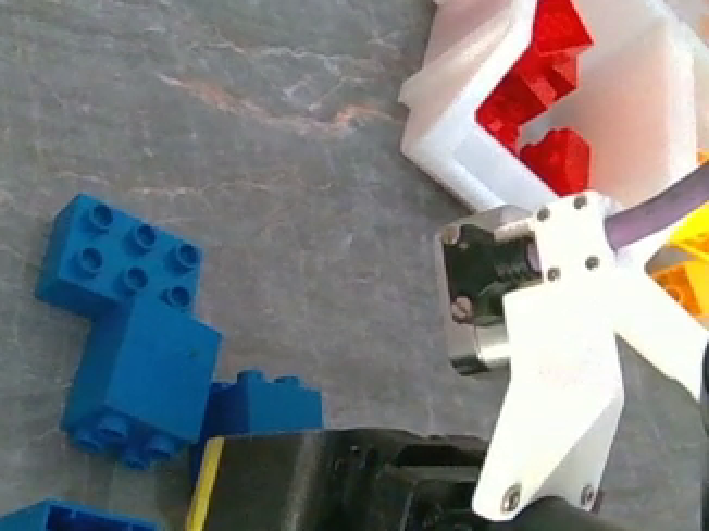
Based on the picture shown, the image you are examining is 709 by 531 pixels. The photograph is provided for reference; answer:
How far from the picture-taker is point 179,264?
0.28 m

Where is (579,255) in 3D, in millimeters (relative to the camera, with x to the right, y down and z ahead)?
(53, -2, 209)

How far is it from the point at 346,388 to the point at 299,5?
18.8 cm

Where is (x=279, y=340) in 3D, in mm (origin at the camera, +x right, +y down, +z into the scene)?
(-29, 29, 326)

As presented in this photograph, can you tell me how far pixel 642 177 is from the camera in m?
0.44

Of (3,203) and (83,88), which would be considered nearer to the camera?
(3,203)

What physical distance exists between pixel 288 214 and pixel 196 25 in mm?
90

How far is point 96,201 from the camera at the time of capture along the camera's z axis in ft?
0.88

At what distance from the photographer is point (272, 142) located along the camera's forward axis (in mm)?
363

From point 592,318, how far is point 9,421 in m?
0.16

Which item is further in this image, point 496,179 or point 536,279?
point 496,179

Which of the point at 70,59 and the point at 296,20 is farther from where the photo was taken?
the point at 296,20

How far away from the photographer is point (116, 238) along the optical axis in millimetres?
268

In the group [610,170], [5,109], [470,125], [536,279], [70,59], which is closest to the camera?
[536,279]

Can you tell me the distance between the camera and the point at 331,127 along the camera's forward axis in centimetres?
39.3

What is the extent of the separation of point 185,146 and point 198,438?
0.390ft

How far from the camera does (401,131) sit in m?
0.43

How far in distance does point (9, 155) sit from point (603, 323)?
19.2cm

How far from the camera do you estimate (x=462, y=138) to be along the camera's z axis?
1.260ft

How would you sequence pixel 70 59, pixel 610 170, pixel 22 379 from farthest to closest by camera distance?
pixel 610 170
pixel 70 59
pixel 22 379

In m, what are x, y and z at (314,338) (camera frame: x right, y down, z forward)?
(-0.016, 0.029, 0.338)

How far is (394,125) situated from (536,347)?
0.794 ft

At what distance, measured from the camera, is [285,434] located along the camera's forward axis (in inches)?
8.62
